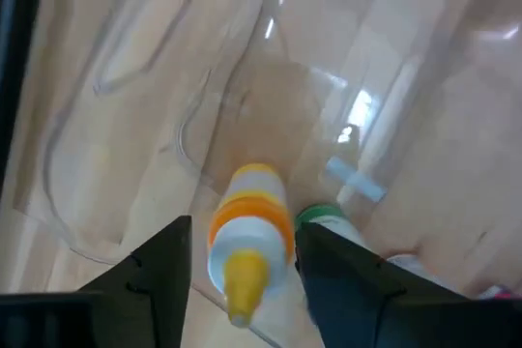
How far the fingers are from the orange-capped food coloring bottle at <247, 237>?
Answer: About 3 mm from the orange-capped food coloring bottle at <247, 237>.
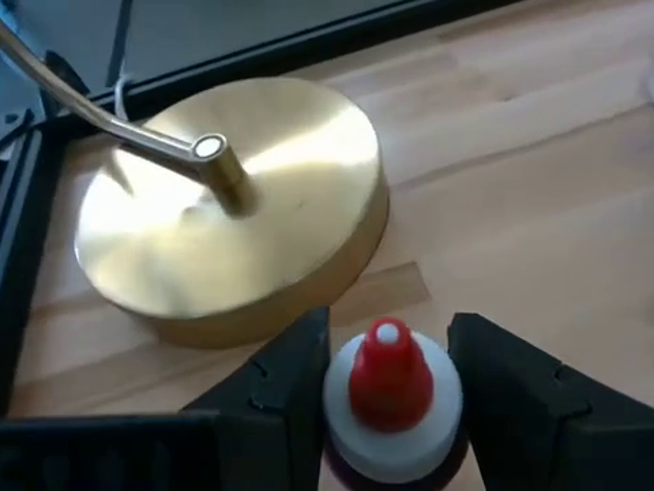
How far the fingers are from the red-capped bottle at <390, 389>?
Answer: About 32 mm from the red-capped bottle at <390, 389>.
